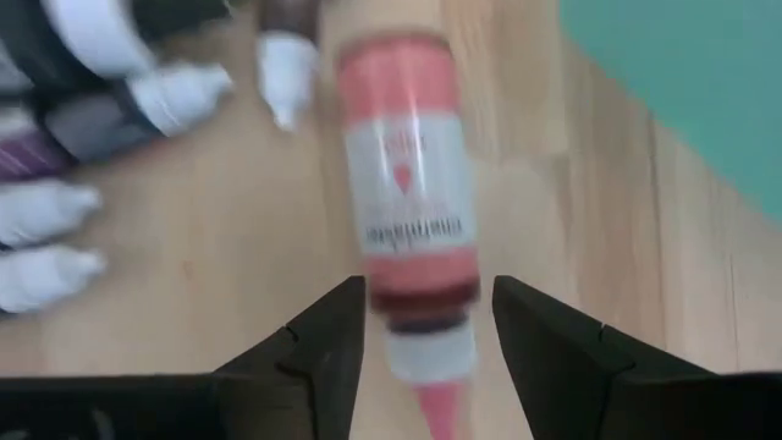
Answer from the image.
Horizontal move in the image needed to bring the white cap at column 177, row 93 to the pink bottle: right.
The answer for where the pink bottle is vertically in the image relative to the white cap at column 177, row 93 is down.
